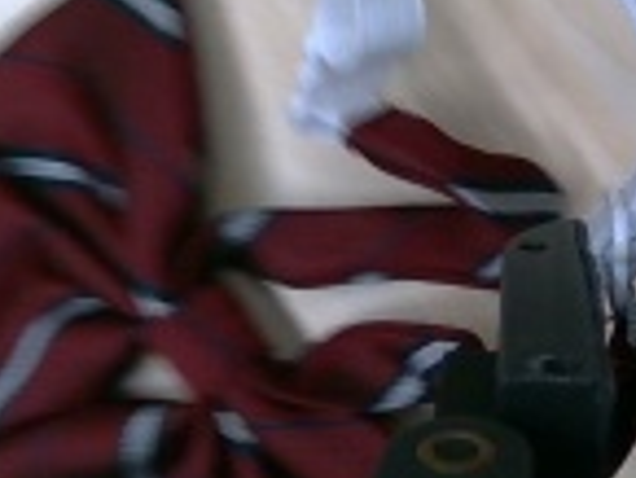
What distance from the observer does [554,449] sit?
0.075 metres

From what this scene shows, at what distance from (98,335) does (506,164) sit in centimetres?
7.6

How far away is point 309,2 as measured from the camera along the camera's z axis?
0.573 ft

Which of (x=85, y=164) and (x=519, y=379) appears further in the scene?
(x=85, y=164)

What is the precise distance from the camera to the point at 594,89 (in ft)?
0.531

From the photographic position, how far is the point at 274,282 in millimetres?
174

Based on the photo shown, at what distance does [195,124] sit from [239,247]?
23 mm

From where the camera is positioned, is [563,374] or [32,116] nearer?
[563,374]

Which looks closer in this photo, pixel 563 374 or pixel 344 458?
pixel 563 374

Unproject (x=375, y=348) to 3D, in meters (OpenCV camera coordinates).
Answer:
(0.010, 0.019, 0.166)

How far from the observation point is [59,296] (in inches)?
7.10

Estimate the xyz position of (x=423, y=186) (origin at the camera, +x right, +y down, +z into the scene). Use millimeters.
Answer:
(19, -9, 166)

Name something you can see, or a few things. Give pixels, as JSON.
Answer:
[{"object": "striped burgundy bow tie", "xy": [10, 361]}]

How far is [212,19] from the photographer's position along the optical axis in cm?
17.9

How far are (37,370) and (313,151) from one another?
61mm

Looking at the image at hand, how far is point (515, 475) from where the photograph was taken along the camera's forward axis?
2.70 inches

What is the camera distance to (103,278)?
0.174m

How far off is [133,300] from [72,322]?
0.014m
